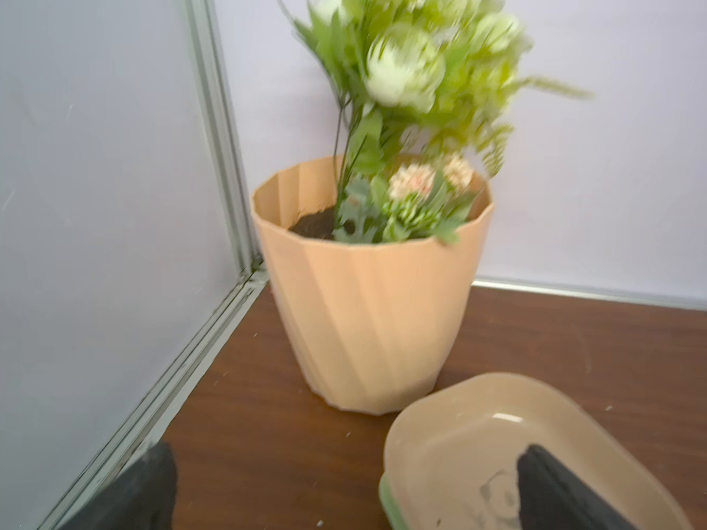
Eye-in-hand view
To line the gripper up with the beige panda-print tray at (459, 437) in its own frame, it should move 8.4 cm to the right and 13.9 cm down.
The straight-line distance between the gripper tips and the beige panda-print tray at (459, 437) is 19.6 cm.
